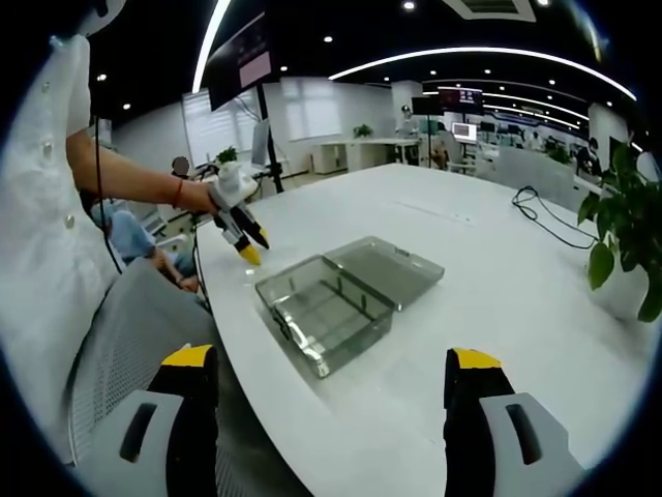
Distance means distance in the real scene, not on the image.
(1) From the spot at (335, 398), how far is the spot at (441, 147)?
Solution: The distance is about 4277 millimetres.
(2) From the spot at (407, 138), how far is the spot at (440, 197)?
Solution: The distance is about 3810 millimetres.
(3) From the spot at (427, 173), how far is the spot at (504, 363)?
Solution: The distance is about 1021 millimetres.
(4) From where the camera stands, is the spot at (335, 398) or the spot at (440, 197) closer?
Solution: The spot at (335, 398) is closer.
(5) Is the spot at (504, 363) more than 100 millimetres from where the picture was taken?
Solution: yes
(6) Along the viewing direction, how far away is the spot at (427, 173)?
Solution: 991 millimetres from the camera.
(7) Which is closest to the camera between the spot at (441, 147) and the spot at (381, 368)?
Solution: the spot at (381, 368)
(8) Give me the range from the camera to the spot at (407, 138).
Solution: The depth is 3668 millimetres.
